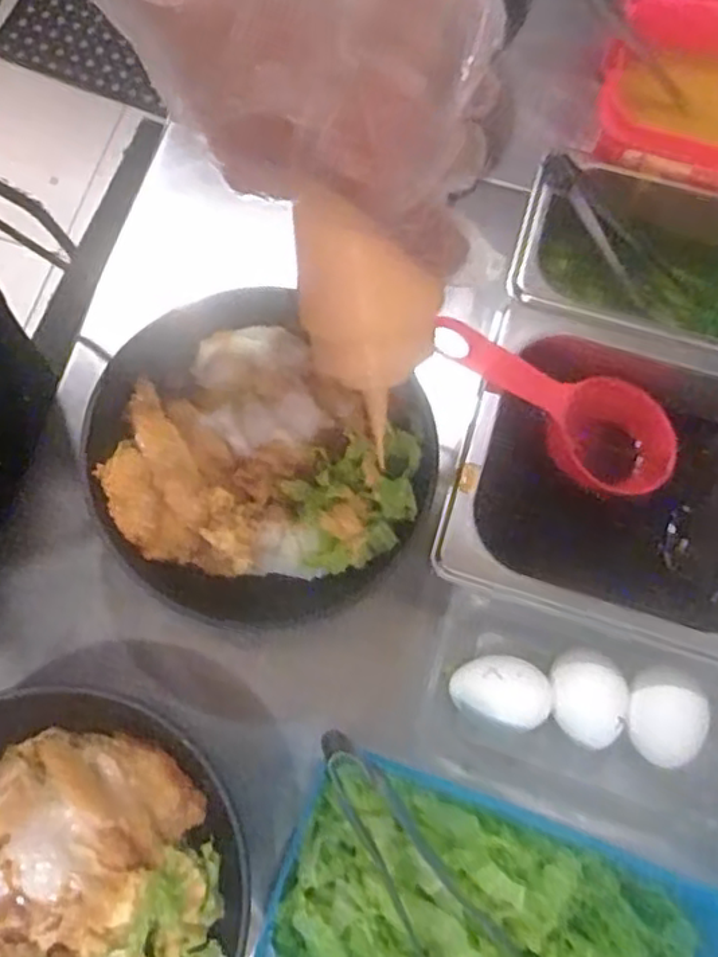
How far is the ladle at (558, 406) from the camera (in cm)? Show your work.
Edge pixels: (435, 346), (677, 435)
Real size ≈ 14.1 cm
Size in pixels = √((677 − 435)² + (435 − 346)²) = 258 px
Focal length ≈ 780 px
Distance from the camera = focal length × real size ÷ size in pixels = 780 × 14.1 ÷ 258 = 42.6 cm
